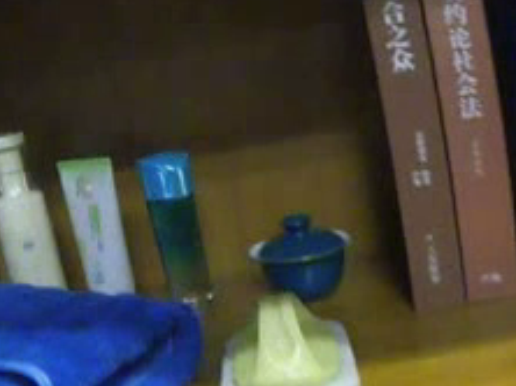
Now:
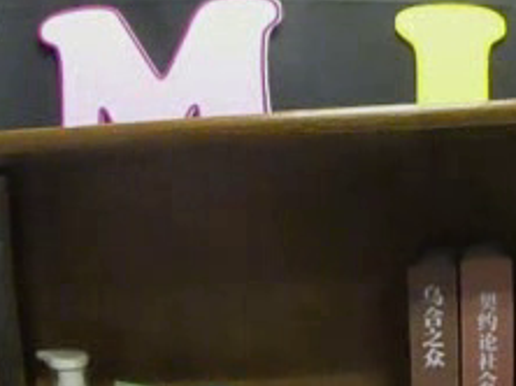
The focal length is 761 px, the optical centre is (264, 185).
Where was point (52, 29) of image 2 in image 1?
out of view
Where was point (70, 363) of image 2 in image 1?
[4, 145]
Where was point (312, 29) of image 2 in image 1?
out of view
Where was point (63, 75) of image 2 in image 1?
out of view
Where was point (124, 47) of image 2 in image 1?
out of view
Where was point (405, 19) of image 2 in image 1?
out of view
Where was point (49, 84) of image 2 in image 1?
out of view
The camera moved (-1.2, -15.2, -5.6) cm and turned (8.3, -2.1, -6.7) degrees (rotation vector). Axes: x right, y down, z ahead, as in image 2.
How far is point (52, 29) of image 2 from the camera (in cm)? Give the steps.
Same point in image 1: out of view, so can't triangulate
Depth by eye: about 110.8 cm
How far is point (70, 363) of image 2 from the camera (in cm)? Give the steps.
Same point in image 1: (4, 145)
Lens distortion: too large to triangulate
Depth by eye: about 61.6 cm
